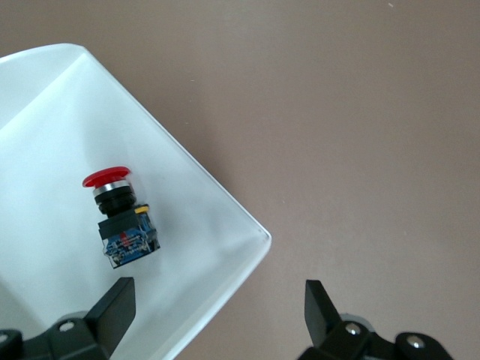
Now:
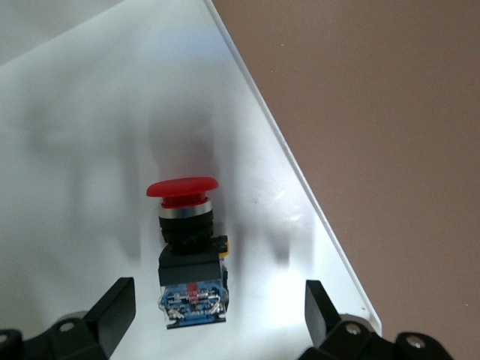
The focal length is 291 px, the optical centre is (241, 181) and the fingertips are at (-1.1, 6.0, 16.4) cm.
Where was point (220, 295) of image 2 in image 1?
[142, 236]
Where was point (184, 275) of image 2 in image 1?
[115, 228]
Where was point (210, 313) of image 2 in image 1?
[138, 251]
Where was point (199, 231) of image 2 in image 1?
[120, 198]
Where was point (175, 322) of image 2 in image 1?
[118, 263]
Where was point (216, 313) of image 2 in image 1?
[142, 249]
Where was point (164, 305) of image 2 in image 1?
[108, 252]
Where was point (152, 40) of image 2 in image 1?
[70, 109]
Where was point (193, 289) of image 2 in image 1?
[123, 236]
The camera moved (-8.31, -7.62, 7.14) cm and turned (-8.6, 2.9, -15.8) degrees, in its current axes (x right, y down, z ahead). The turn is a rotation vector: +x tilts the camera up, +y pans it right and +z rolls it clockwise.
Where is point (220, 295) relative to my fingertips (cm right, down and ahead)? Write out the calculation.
Match in image 1: (142, 236)
Lens distortion: small
With the camera's turn undone = (142, 236) rotated by (8.6, -2.9, 15.8) degrees = (121, 162)
Shift in y = 162 - 295 = -133 px
Pixels from centre = 162 - 181 = -19 px
Depth = (focal length × move down - pixels from centre × move ahead) / shift = (291 × (-7.62) - (-19) × 7.14) / (-133) = (-2217.42 - (-135.66)) / (-133) = -2081.76 / (-133) = 15.7 cm
Right of the camera = (x - centre x) × depth / focal length = (220 - 241) × 15.7 / 291 = -1.1 cm
Down from the camera = (y - centre y) × depth / focal length = (295 - 181) × 15.7 / 291 = 6.2 cm
Offset = (right, down, depth) - fingertips = (-1.1, 6.2, 15.7) - (-1.1, 6.0, 16.4) = (0.0, 0.2, -0.7) cm
Would closing now pinch that exact spot? yes
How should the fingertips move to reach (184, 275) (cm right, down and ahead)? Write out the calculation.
Match in image 1: (115, 228)
Lens distortion: small
With the camera's turn undone = (115, 228) rotated by (8.6, -2.9, 15.8) degrees = (96, 146)
Shift in y = 146 - 275 = -129 px
Pixels from centre = 146 - 181 = -35 px
Depth = (focal length × move down - pixels from centre × move ahead) / shift = (291 × (-7.62) - (-35) × 7.14) / (-129) = (-2217.42 - (-249.9)) / (-129) = -1967.52 / (-129) = 15.3 cm
Right of the camera = (x - centre x) × depth / focal length = (184 - 241) × 15.3 / 291 = -3.0 cm
Down from the camera = (y - centre y) × depth / focal length = (275 - 181) × 15.3 / 291 = 4.9 cm
Offset = (right, down, depth) - fingertips = (-3.0, 4.9, 15.3) - (-1.1, 6.0, 16.4) = (-1.9, -1.1, -1.1) cm
Would closing now pinch that exact spot? maybe
